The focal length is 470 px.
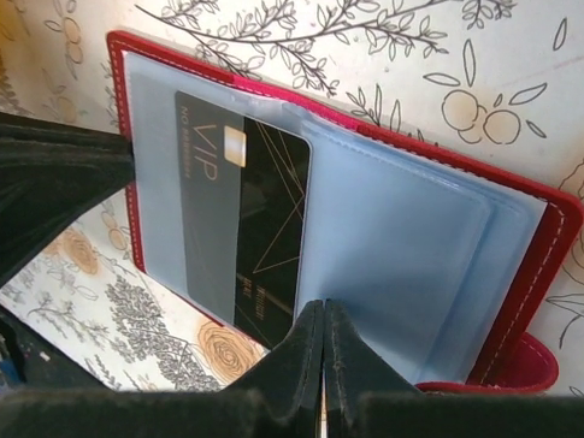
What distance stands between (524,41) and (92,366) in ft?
1.057

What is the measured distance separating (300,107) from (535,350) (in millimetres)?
92

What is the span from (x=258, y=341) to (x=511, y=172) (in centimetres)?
11.3

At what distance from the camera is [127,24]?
0.550ft

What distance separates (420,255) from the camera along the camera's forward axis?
0.123 m

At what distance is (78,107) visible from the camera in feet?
0.673

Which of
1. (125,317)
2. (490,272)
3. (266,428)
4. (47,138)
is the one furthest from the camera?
(125,317)

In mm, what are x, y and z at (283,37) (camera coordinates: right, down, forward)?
(-2, -49, 133)

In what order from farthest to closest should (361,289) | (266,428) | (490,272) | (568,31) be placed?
1. (361,289)
2. (490,272)
3. (568,31)
4. (266,428)

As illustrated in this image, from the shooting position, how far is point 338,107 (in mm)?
131

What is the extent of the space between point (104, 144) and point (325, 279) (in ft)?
0.313

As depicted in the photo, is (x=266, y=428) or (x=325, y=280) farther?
(x=325, y=280)

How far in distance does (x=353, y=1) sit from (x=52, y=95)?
152mm

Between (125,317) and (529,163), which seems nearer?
(529,163)

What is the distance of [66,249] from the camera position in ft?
0.883

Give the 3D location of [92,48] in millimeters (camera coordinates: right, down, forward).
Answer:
(-73, -63, 184)

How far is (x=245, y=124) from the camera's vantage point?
14.4cm

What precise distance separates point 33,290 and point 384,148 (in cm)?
29.4

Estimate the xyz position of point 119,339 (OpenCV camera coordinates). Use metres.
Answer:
(-0.100, 0.071, 0.279)

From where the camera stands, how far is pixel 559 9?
9.2cm

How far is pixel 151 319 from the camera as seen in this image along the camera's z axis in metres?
0.245

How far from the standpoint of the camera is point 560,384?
0.122 m

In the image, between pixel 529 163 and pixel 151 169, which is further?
pixel 151 169
